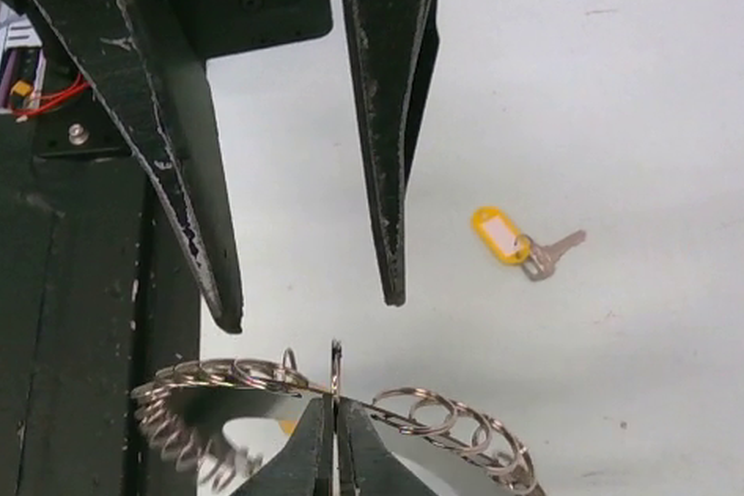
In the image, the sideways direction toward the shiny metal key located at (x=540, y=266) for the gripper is right.
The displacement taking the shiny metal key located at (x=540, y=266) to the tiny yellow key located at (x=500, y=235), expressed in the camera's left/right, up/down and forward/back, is 1 in left, 1 in up and 0 in forward.
